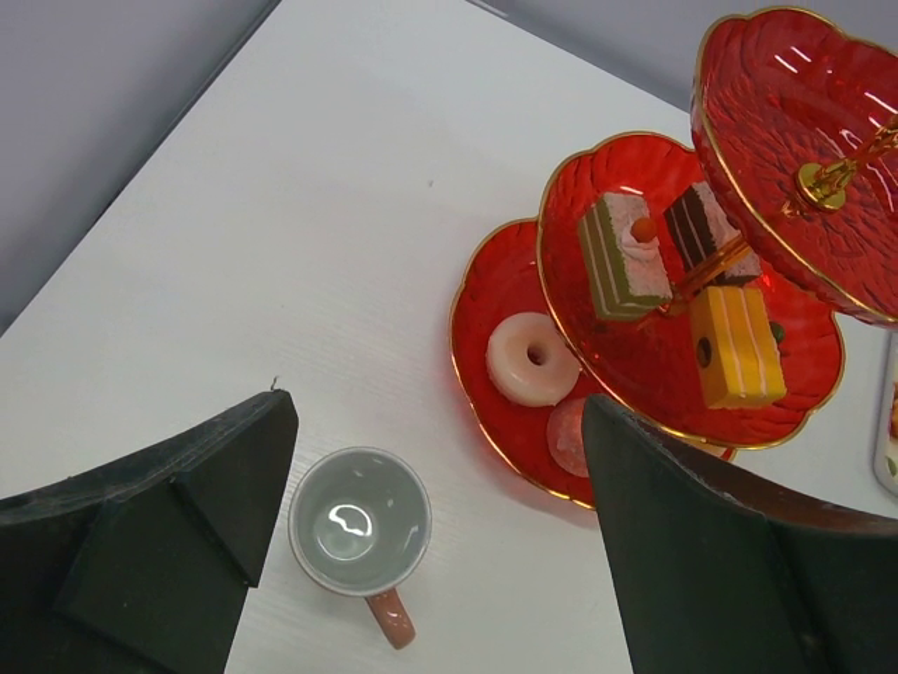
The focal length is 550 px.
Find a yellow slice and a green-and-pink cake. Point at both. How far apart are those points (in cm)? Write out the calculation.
Yellow slice: pixel (733, 344), depth ≈ 29.8 cm
Green-and-pink cake: pixel (620, 253), depth ≈ 29.4 cm
Difference across the image ≈ 7.9 cm
Depth difference = 29.8 - 29.4 = 0.4 cm
Total distance = √(difference across the image² + depth difference²) = √(7.9² + 0.4²) = 7.9 cm
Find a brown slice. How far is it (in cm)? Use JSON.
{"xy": [709, 232], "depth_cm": 30.6}
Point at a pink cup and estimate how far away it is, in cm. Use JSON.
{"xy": [361, 524], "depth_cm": 30.8}
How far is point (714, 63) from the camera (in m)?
0.21
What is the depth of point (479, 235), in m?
0.46
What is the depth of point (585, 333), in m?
0.29
